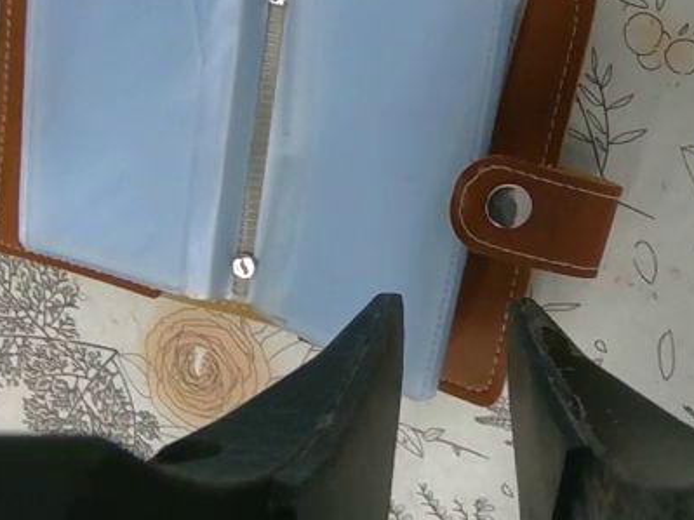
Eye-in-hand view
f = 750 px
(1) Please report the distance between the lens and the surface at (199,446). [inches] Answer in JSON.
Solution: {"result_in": 3.1}
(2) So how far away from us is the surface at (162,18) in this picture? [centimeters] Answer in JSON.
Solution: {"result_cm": 19.5}
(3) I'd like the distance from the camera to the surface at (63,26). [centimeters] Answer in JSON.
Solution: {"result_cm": 20.6}
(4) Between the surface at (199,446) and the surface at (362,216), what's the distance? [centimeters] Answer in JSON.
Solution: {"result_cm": 10.7}
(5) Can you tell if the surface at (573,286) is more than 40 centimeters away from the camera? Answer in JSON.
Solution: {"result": false}
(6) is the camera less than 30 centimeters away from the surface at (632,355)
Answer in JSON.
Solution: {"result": true}
